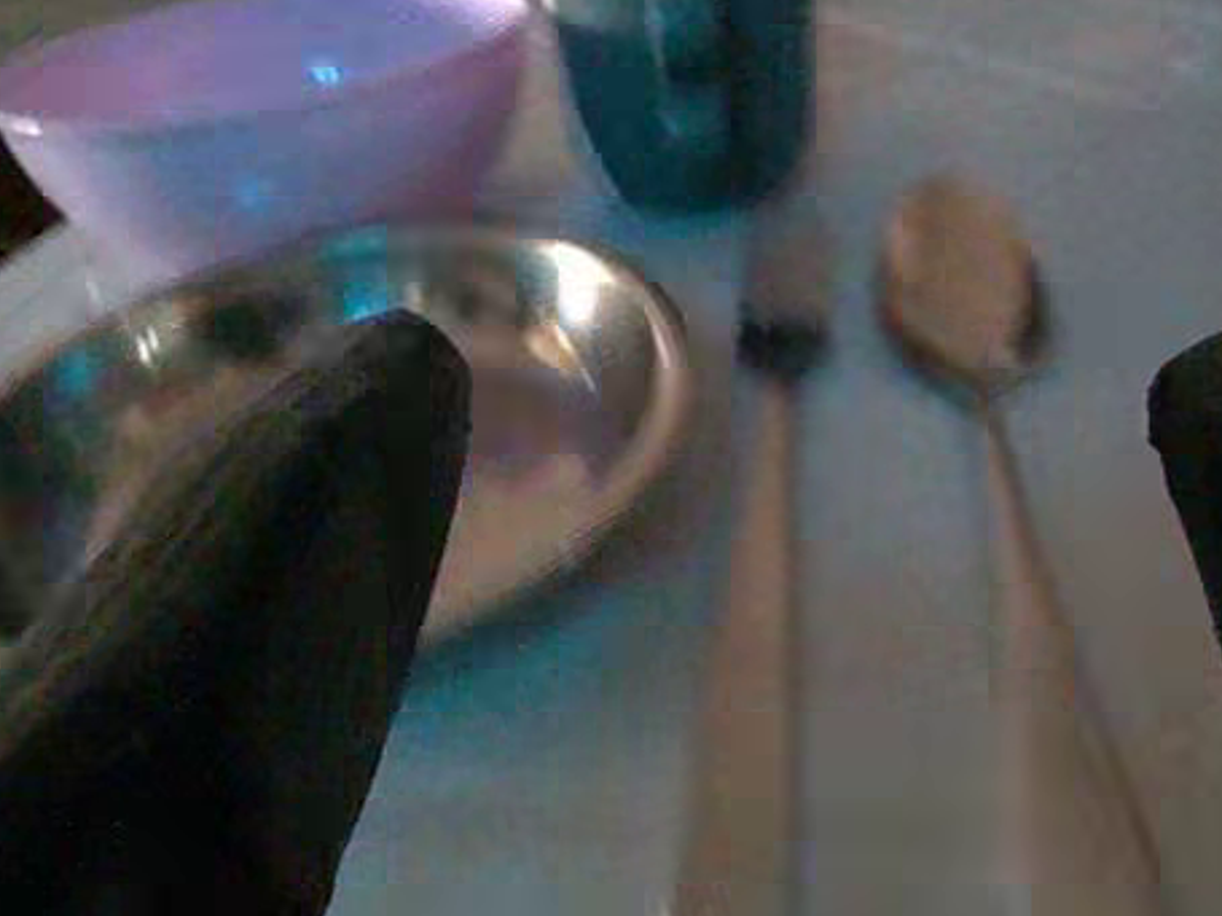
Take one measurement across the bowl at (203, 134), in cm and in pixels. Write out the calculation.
Physical size ≈ 12.5 cm
Endpoints: (27, 174), (522, 62)
Size in pixels = sqrt((522 - 27)^2 + (174 - 62)^2) = 508 px
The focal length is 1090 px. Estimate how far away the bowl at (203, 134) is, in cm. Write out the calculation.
Depth = focal length * physical size / size in pixels = 1090 * 12.5 / 508 = 26.8 cm
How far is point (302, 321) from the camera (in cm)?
26.2
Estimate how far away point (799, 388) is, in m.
0.24
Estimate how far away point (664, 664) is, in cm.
18.1
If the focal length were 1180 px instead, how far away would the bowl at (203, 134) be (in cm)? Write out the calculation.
Depth = focal length * physical size / size in pixels = 1180 * 12.5 / 508 = 29.0 cm
